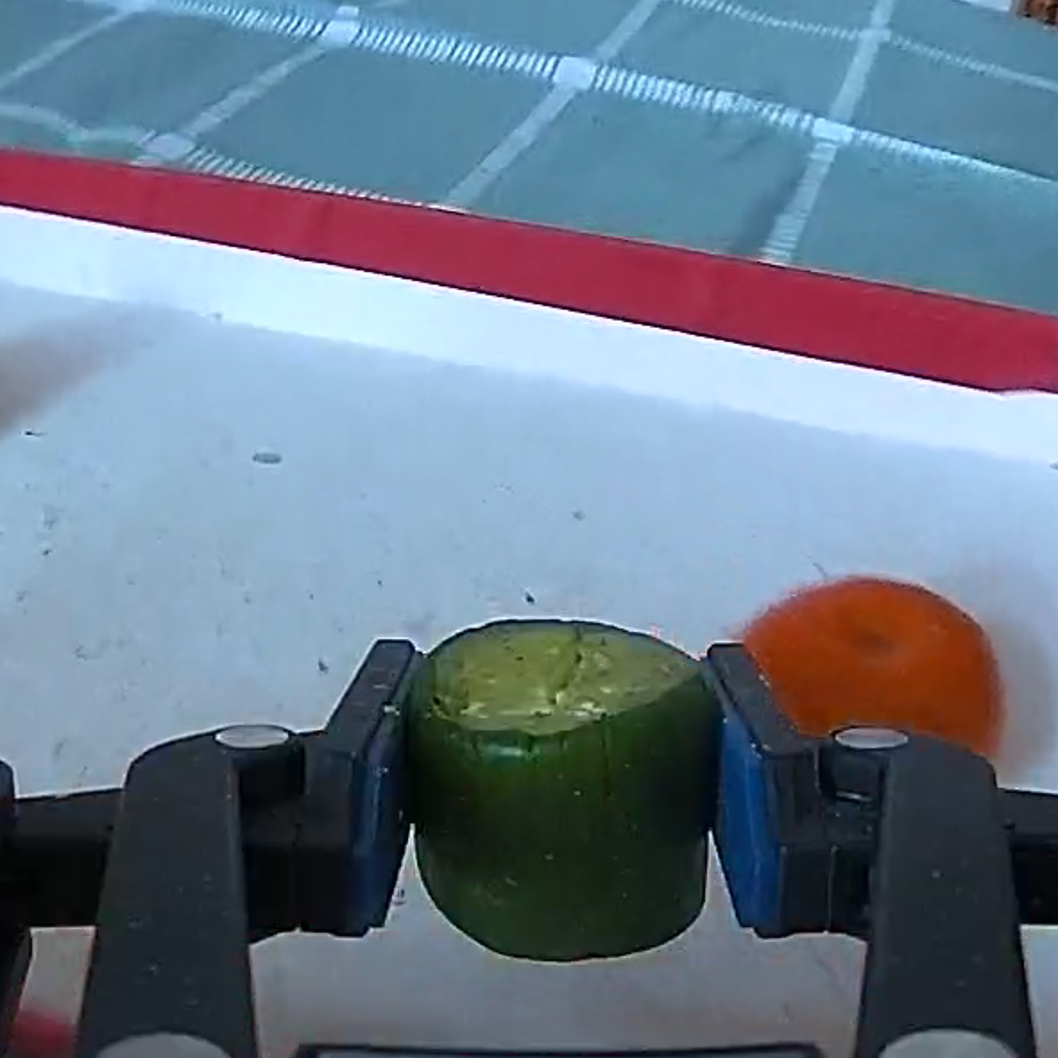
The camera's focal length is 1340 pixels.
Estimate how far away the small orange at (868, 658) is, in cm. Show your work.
Actual span ≈ 4.0 cm
Opposite edges: (739, 642), (1000, 675)
Span in pixels = sqrt((1000 - 739)^2 + (675 - 642)^2) = 263 px
Depth = focal length * actual span / span in pixels = 1340 * 4.0 / 263 = 20.4 cm
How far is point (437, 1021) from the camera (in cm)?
16.8
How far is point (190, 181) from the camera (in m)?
0.298
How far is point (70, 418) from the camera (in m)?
0.267
